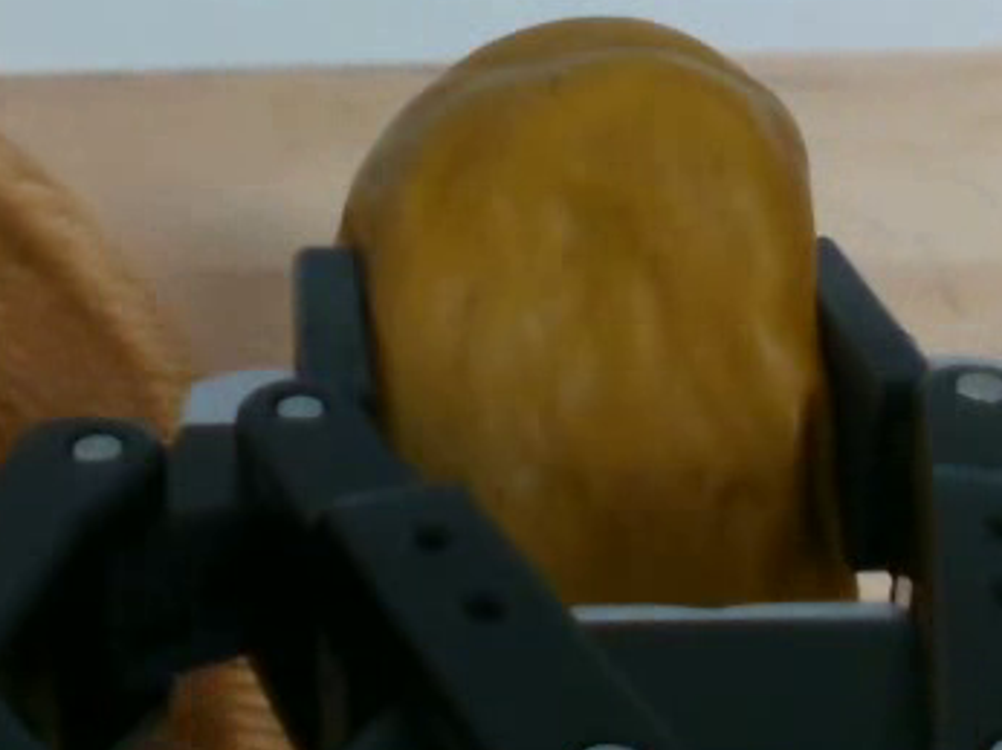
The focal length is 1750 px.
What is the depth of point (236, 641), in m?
0.15
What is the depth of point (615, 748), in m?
0.10
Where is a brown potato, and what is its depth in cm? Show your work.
Pixel: (598, 282)
Edges: (378, 346), (816, 297)
Apparent size = √((816 − 378)² + (346 − 297)²) = 441 px
Actual size ≈ 4.2 cm
Distance from the camera = focal length × actual size ÷ apparent size = 1750 × 4.2 ÷ 441 = 16.7 cm
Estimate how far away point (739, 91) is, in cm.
17.7
